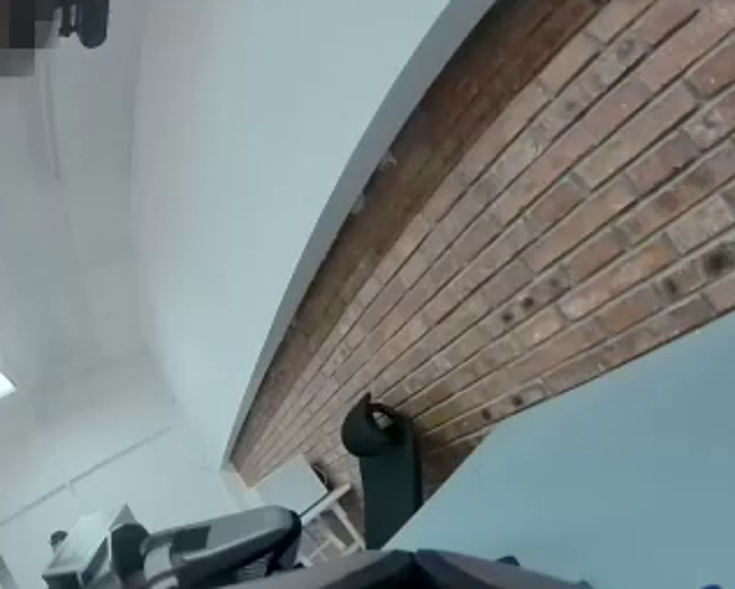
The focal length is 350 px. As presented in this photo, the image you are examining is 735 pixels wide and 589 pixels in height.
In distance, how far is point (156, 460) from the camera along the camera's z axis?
10.309 ft

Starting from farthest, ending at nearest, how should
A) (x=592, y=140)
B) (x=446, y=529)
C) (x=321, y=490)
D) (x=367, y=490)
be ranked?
(x=321, y=490), (x=367, y=490), (x=592, y=140), (x=446, y=529)

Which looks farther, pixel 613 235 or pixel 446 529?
pixel 613 235

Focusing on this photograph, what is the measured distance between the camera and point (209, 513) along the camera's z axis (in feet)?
9.853

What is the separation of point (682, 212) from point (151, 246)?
254.3 centimetres

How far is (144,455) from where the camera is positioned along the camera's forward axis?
3.126 m

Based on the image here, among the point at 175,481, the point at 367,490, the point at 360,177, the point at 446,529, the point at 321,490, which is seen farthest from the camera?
the point at 175,481

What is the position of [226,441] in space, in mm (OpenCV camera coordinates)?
(-1108, 1073, 2450)

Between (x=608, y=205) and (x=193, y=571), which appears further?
(x=608, y=205)

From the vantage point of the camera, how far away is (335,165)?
2.622 feet

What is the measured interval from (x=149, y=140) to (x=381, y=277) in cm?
153.1

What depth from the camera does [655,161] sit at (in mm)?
463

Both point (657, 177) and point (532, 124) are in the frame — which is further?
point (532, 124)

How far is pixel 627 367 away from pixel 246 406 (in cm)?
193.5

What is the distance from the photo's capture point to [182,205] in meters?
1.547

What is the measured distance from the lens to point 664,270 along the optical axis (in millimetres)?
481

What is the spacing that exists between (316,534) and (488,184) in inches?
63.18

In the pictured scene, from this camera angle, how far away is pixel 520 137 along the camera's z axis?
0.625m

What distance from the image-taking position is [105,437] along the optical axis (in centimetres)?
307.4

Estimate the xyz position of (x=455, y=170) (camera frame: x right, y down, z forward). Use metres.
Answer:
(0.182, -0.270, 0.743)

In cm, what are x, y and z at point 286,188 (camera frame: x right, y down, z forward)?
(-21.5, -28.2, 94.9)

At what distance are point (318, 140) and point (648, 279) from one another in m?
0.733

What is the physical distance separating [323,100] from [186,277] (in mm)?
1356
